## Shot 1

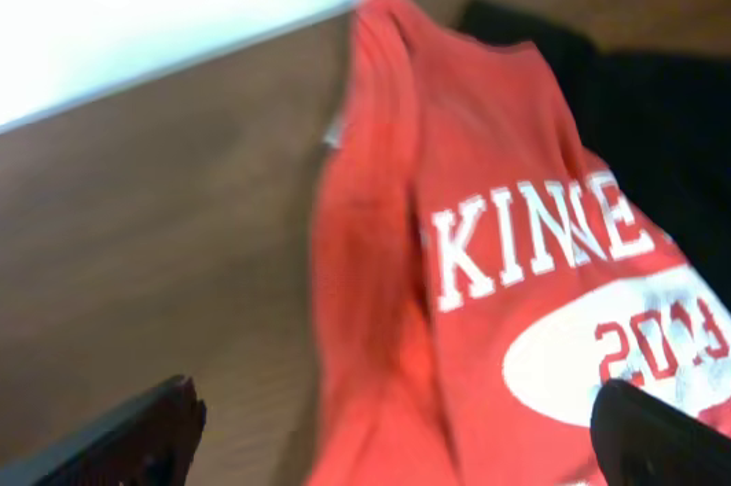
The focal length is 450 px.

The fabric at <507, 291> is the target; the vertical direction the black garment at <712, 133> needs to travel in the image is down.
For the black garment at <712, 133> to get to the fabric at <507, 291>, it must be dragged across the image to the left.
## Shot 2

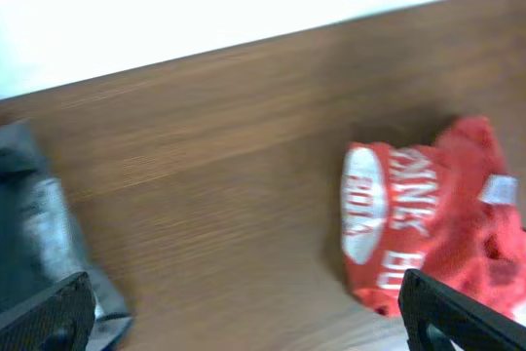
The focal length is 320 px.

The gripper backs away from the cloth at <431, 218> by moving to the left.
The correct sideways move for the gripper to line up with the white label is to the right.
